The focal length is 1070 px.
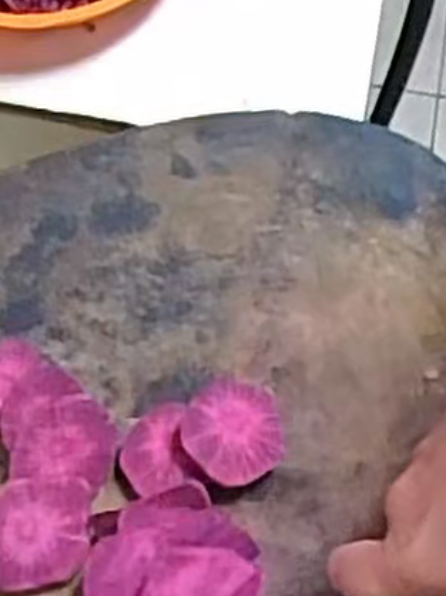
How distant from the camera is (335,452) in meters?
0.524

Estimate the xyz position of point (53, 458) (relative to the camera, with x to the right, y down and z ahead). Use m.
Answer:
(-0.076, 0.071, 0.500)

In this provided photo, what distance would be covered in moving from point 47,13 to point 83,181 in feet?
0.415

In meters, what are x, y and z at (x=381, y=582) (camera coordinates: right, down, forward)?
(0.061, 0.108, 0.429)

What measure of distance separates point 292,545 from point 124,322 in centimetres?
13.5

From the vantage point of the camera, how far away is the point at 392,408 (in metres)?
0.532

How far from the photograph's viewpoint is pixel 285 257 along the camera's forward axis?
0.560 m

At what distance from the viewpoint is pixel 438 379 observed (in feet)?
1.751

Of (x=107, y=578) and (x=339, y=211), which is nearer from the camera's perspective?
(x=107, y=578)

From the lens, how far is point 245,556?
498 millimetres

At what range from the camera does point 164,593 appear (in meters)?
0.477

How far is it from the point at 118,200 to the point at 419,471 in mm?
226

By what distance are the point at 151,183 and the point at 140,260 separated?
4.3cm

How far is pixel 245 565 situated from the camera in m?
0.486

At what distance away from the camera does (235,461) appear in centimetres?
50.4

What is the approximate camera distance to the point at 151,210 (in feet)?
1.863

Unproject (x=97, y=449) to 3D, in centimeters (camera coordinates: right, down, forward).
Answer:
(-5.7, 6.8, 50.8)

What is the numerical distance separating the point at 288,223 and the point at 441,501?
195mm

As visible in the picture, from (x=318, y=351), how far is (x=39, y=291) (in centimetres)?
14.6
